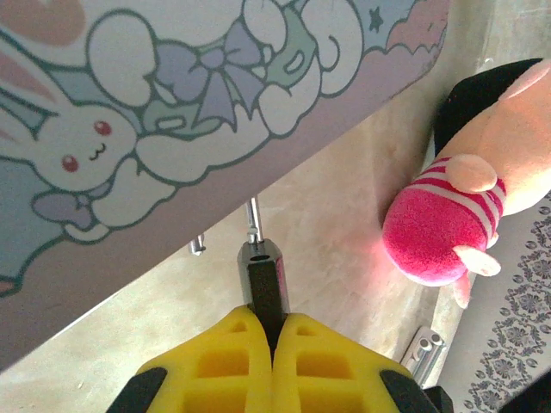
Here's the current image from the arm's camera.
the point at (261, 320) depth: 0.08 m
distance camera to the point at (238, 303): 0.19 m
closer one (the point at (266, 204), the point at (447, 108)): The point at (266, 204)
